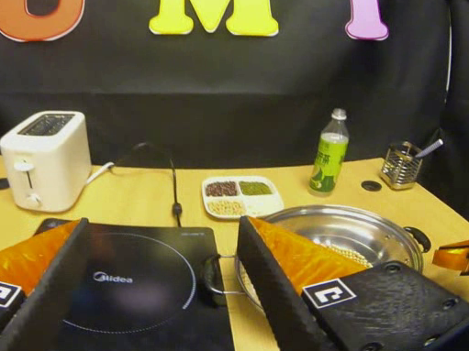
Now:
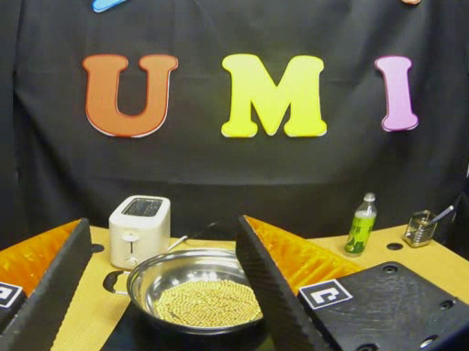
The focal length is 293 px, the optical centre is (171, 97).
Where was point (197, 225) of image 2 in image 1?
[123, 147]
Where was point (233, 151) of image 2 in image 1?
[165, 53]
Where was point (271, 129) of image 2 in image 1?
[210, 25]
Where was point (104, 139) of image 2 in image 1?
[13, 47]
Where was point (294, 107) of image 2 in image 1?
[238, 1]
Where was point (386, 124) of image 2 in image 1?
[351, 30]
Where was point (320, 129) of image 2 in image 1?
[271, 28]
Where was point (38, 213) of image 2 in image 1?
out of view
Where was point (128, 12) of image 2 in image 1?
out of view
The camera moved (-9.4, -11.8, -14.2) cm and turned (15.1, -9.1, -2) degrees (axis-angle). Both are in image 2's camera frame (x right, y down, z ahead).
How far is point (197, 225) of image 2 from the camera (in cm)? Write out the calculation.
In image 1: (123, 147)
Lens distortion: too large to triangulate
Depth by eye ≈ 84.2 cm
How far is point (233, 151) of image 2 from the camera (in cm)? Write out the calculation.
In image 1: (165, 53)
Lens distortion: too large to triangulate
Depth by eye ≈ 87.7 cm
